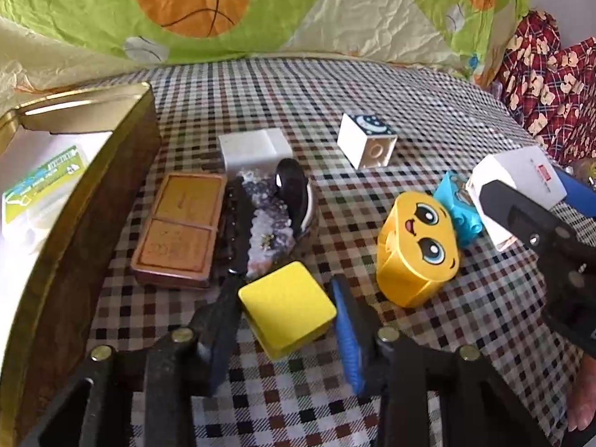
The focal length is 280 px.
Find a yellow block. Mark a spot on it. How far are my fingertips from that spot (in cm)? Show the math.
Where the fingertips would meet: pixel (284, 284), depth ≈ 13.1 cm
Yellow block: pixel (289, 310), depth ≈ 9.8 cm
Ahead = object depth - fingertip depth = 9.8 - 13.1 = -3.3 cm
Right of the fingertips ≈ 0.2 cm
Down from the fingertips ≈ 0.2 cm
Total distance = sqrt(ahead^2 + right^2 + down^2) = sqrt((-3.3)^2 + 0.2^2 + 0.2^2) = 3.3 cm
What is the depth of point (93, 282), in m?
0.12
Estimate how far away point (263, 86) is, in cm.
30.7
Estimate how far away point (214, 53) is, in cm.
34.0
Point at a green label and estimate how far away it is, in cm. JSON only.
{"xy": [65, 169], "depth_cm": 13.9}
